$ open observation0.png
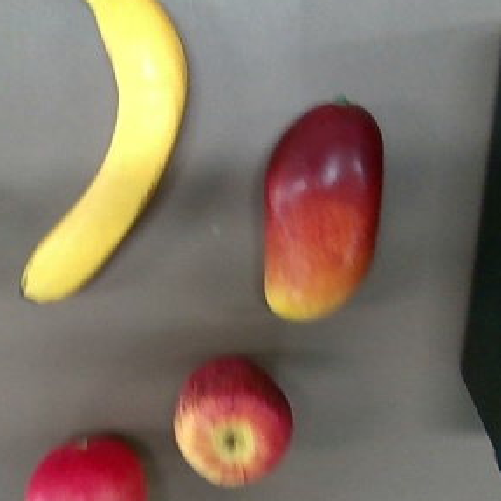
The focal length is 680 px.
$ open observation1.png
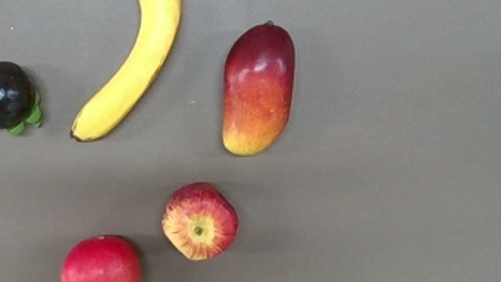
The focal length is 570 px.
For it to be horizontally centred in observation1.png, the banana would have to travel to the right.
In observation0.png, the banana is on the left.
